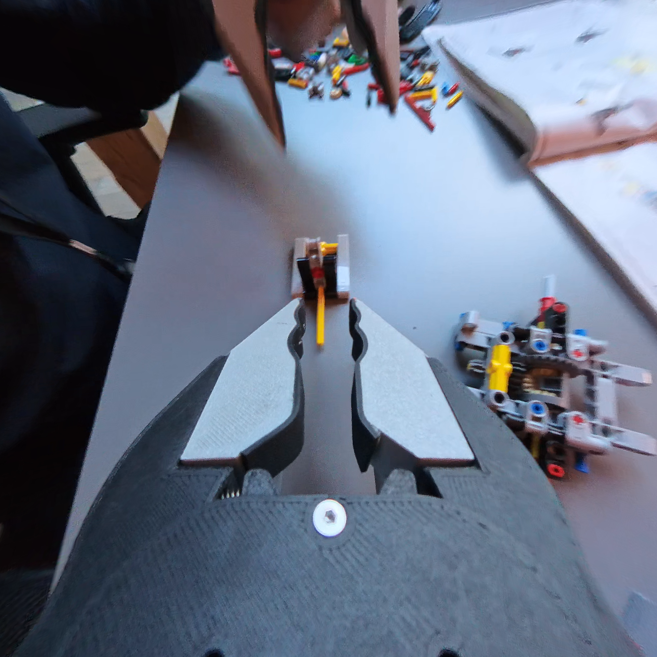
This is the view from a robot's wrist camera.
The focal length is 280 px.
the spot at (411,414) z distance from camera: 3 inches
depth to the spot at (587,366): 6 inches
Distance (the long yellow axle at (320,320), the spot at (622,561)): 7 inches
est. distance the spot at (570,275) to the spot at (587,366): 3 inches
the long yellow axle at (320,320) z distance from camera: 7 inches
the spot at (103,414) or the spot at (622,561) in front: the spot at (622,561)
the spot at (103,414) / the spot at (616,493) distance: 11 inches
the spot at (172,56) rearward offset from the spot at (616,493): 5 inches
